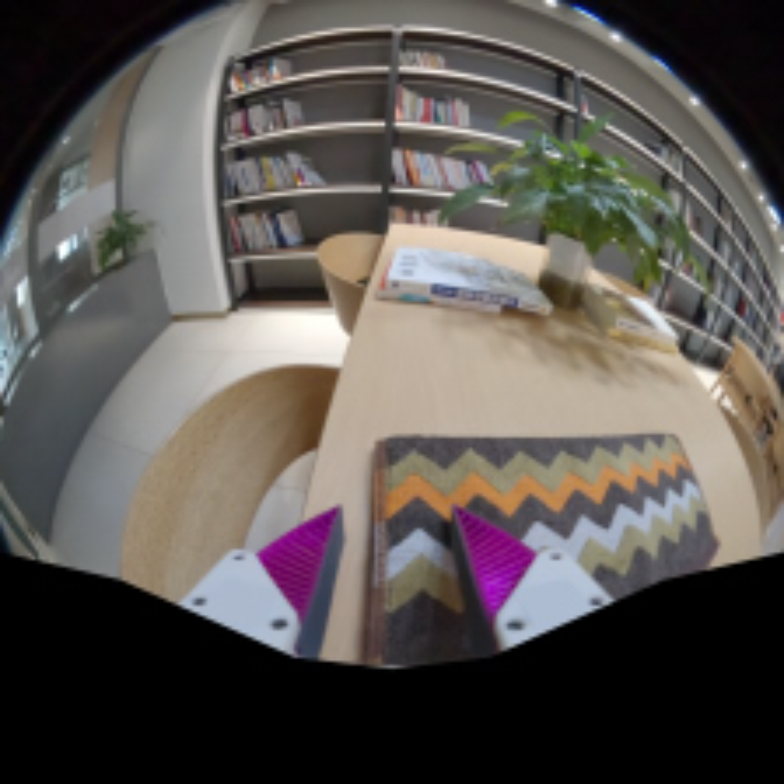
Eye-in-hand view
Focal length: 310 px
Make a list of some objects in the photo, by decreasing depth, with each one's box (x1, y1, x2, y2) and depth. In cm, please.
- book: [276, 210, 304, 245]; 168.5 cm
- wooden chair: [318, 231, 385, 336]; 82.0 cm
- book: [382, 248, 553, 315]; 45.2 cm
- book: [581, 284, 679, 354]; 41.0 cm
- wooden chair: [119, 368, 336, 602]; 27.1 cm
- zigzag patterned placemat: [368, 434, 718, 665]; 17.7 cm

